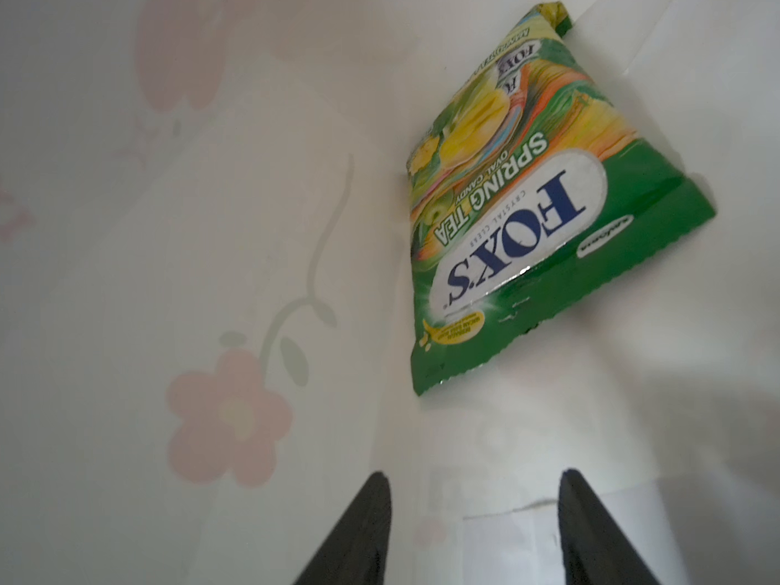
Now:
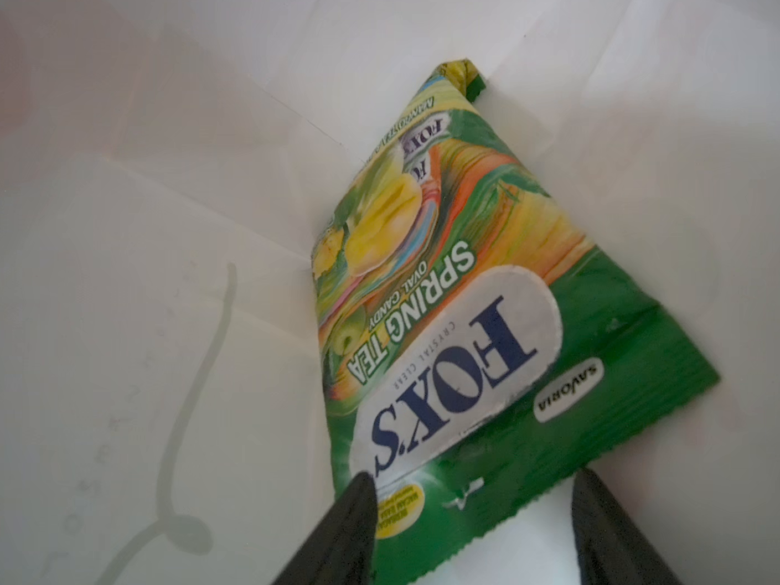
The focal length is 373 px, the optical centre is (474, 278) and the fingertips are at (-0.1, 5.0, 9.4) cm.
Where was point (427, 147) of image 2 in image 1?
[519, 66]
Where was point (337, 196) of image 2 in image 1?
[437, 111]
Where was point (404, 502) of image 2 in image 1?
[469, 323]
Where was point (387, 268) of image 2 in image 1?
[473, 161]
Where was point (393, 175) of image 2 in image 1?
[487, 91]
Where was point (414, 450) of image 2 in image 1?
[481, 284]
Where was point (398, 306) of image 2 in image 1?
[481, 184]
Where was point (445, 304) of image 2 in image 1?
[519, 179]
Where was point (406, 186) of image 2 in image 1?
[497, 99]
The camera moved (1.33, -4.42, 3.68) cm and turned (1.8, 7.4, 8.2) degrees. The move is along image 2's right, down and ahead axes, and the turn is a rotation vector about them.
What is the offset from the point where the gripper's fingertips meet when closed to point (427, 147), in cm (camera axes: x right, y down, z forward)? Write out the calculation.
Match in image 1: (519, 66)
Lens distortion: small, but non-square pixels can throw off triangulation
Estimated depth ≈ 14.5 cm
Right of the camera ≈ -1.9 cm
Down from the camera ≈ -4.8 cm
Offset = (right, down, depth) - fingertips = (-1.9, -4.8, 14.5) - (-0.1, 5.0, 9.4) = (-1.8, -9.8, 5.1) cm
Between the fingers? no
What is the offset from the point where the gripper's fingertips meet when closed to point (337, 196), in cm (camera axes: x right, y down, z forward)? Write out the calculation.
Match in image 1: (437, 111)
Lens distortion: small, but non-square pixels can throw off triangulation
Estimated depth ≈ 21.3 cm
Right of the camera ≈ -7.8 cm
Down from the camera ≈ -4.4 cm
Offset = (right, down, depth) - fingertips = (-7.8, -4.4, 21.3) - (-0.1, 5.0, 9.4) = (-7.7, -9.4, 11.9) cm
Between the fingers? no
